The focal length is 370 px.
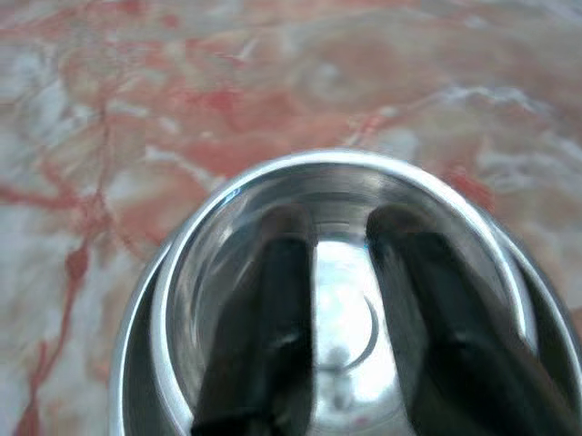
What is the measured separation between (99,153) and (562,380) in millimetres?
293

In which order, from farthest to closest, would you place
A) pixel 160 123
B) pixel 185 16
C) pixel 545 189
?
pixel 185 16 > pixel 160 123 > pixel 545 189

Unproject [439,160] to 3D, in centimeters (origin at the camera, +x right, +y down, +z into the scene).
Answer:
(10.2, -3.7, 24.9)

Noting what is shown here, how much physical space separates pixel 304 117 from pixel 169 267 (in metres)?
0.165

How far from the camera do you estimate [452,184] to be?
0.775 ft

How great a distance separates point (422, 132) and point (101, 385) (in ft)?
0.827

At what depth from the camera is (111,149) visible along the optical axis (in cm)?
26.6

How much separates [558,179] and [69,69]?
1.284 ft

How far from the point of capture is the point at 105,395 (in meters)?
0.178

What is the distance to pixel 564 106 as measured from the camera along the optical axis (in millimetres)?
273

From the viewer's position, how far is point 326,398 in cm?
16.5

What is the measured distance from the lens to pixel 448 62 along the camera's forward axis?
0.306m

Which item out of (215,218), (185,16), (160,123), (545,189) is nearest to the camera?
(215,218)

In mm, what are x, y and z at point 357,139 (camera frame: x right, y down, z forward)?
(49, -54, 263)

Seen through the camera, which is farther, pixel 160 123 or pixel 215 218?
pixel 160 123

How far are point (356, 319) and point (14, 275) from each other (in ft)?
0.654

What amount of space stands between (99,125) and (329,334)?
232mm

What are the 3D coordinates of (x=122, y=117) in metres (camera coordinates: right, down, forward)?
(-0.130, -0.075, 0.284)

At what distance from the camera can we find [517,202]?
0.229 meters

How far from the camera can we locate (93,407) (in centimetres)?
17.6

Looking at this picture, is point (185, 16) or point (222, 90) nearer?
point (222, 90)

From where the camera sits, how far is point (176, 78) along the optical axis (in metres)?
0.306

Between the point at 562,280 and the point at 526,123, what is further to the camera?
the point at 526,123
